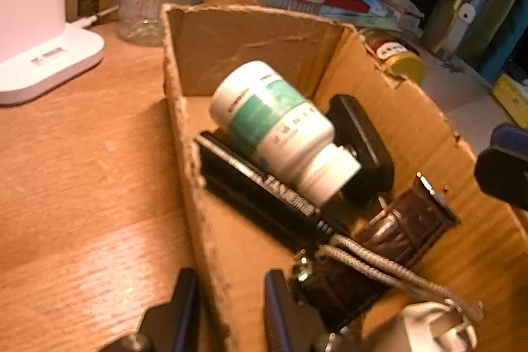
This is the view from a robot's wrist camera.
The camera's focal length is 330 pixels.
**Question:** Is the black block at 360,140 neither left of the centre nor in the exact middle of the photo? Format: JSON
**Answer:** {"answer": "yes"}

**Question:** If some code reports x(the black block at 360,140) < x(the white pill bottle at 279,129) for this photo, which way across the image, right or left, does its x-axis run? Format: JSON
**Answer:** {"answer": "left"}

